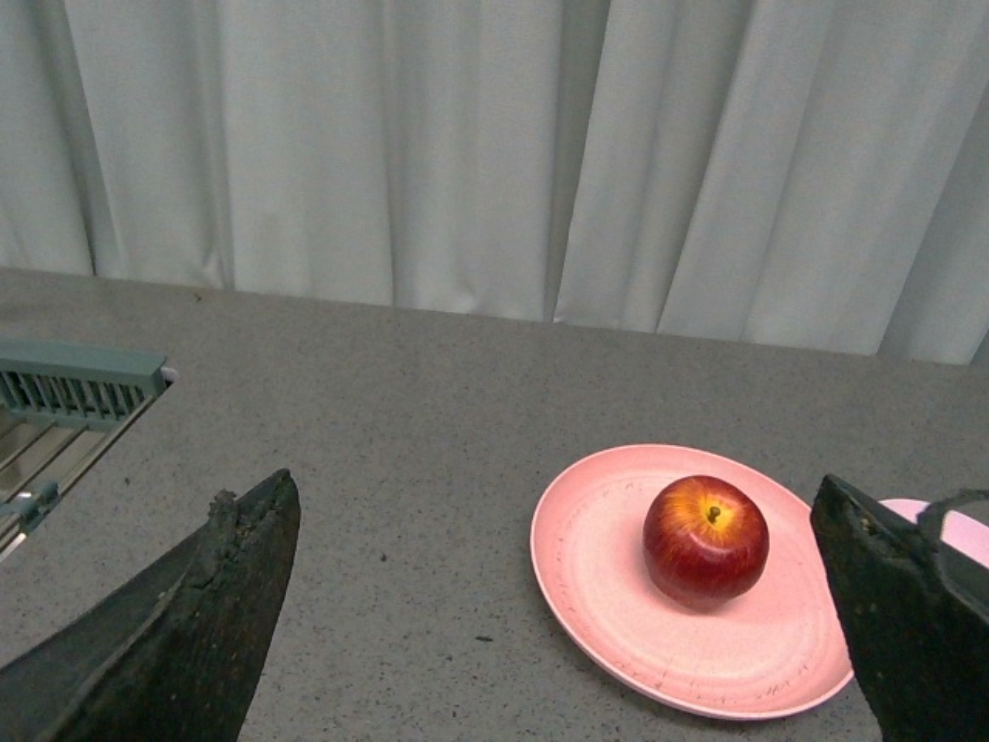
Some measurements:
Question: The plate @ <767, 656> sideways from the fingers: how far?
Answer: 16.2 centimetres to the right

Question: vertical distance from gripper axis to the plate @ <767, 656> (gripper frame)?
Answer: 27.6 centimetres down

Question: Before approaching the apple, how far must I move horizontally and vertically to be lined up?
Answer: 12.3 centimetres to the right and 21.0 centimetres down

Question: Would the gripper still be short of the plate @ <767, 656> after advancing 20 centimetres in the direction it points? Answer yes or no.
Answer: no

Question: What is the projected distance from the fingertips to the apple along the approach direction?
Answer: 20.7 centimetres

